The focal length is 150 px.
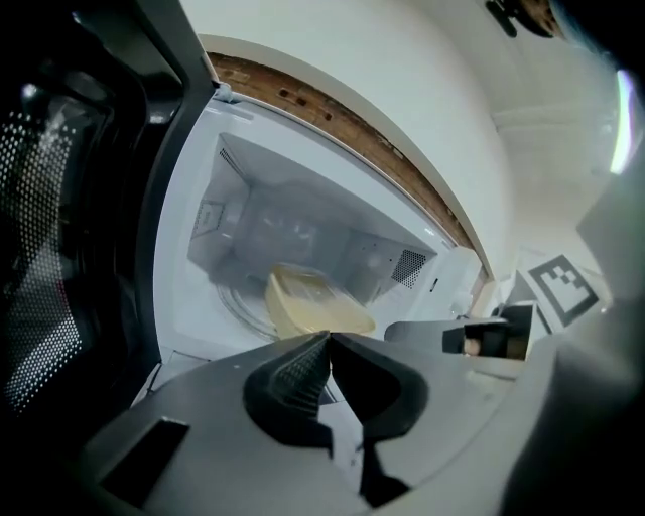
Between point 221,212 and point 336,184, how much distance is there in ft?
0.791

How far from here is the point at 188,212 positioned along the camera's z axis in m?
0.090

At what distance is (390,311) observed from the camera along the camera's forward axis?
237 mm

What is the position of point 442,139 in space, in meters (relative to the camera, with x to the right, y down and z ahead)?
(0.587, -0.584, 0.523)

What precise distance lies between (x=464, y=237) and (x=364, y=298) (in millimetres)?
1359

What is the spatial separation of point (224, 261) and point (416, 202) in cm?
32.5

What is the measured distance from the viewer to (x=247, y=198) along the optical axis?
300 mm

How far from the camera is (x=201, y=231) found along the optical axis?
0.185 metres

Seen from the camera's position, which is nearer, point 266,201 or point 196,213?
point 196,213

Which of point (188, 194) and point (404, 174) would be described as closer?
point (188, 194)

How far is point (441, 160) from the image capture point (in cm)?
55.2

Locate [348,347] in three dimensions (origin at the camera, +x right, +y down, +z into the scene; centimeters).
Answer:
(1.4, 5.3, 8.2)

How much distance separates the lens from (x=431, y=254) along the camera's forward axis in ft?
0.646

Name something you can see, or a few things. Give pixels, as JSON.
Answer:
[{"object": "food container", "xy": [314, 307]}, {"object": "open door", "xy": [60, 253]}]

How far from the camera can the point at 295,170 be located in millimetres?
116

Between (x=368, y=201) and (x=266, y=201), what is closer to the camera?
(x=368, y=201)

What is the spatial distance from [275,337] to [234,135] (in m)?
0.193

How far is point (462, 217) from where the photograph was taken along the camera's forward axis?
31.32 inches
